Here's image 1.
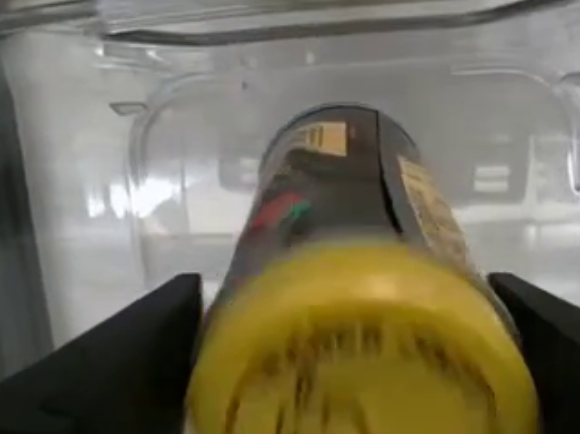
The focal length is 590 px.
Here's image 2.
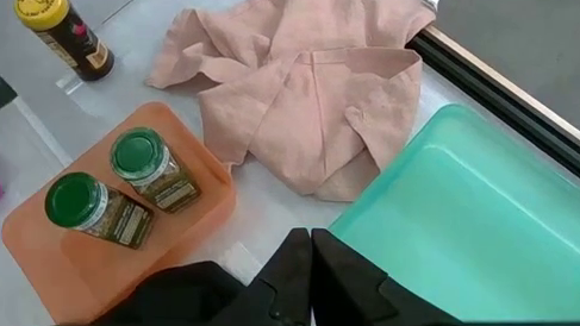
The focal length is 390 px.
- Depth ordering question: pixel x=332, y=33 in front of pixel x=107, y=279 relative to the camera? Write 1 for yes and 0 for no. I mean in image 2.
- 0
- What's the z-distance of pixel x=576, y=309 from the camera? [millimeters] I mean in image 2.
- Approximately 343mm.
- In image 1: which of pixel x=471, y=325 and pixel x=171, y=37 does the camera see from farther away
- Farther: pixel x=171, y=37
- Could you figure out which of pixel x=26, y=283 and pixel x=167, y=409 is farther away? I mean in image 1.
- Pixel x=26, y=283 is further.
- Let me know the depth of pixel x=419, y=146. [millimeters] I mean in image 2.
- Its depth is about 354mm.
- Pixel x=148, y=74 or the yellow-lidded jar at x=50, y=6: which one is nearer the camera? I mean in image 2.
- the yellow-lidded jar at x=50, y=6
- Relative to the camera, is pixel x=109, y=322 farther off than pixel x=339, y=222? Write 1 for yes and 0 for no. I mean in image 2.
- 0
